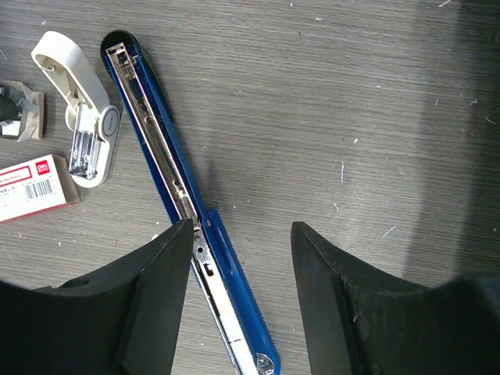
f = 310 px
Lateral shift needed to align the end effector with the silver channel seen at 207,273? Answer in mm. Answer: left 25
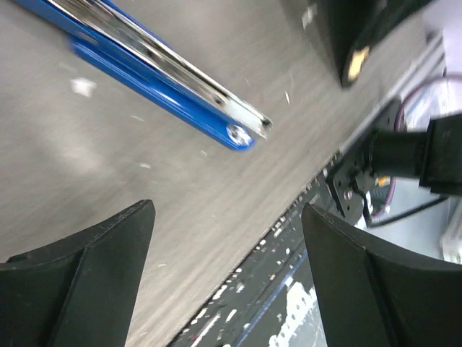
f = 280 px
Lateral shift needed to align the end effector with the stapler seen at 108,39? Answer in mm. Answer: left 65
